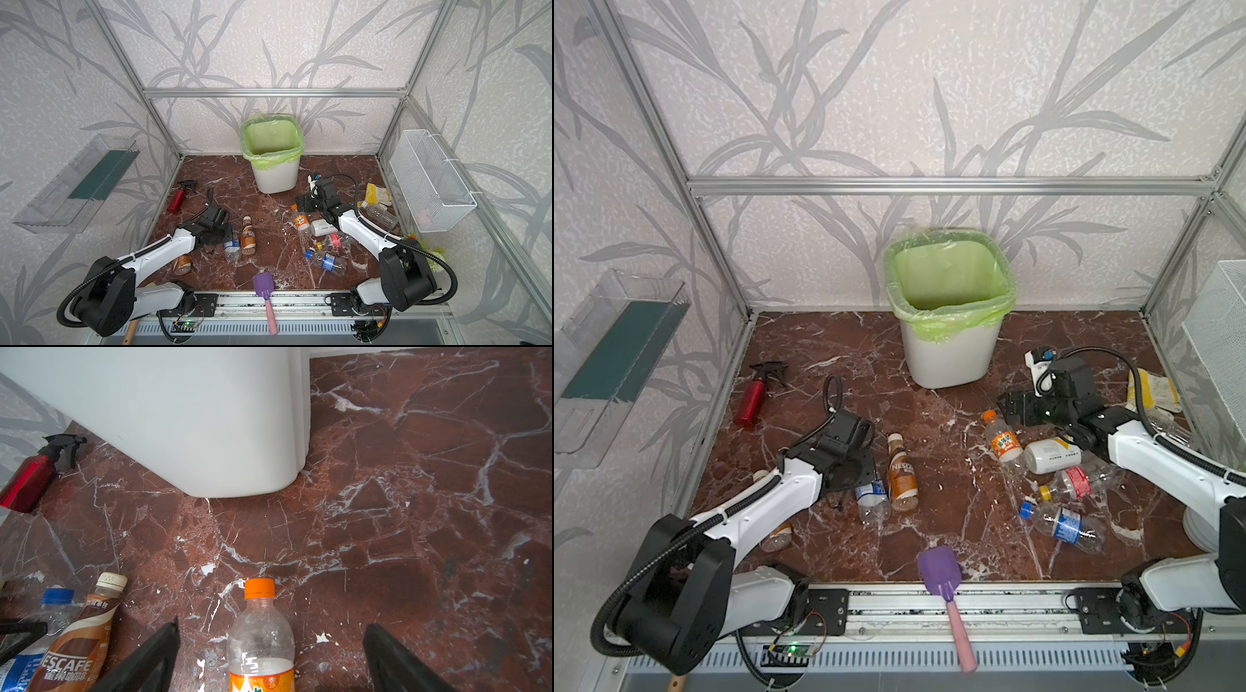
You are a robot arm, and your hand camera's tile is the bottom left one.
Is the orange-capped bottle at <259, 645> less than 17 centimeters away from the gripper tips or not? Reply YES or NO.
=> YES
